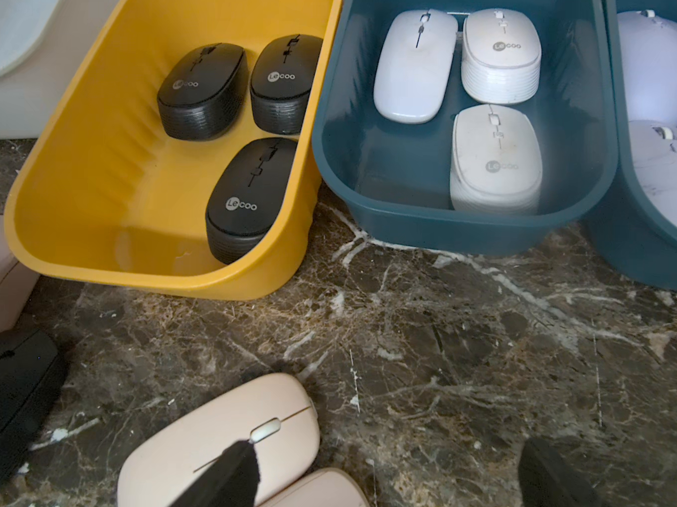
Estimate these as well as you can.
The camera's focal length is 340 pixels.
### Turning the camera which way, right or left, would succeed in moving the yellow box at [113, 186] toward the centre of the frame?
left

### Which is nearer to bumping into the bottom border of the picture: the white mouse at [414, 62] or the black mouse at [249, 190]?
the black mouse

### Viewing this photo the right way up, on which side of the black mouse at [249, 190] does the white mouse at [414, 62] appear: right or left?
right

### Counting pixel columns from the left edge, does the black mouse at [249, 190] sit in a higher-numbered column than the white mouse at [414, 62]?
no

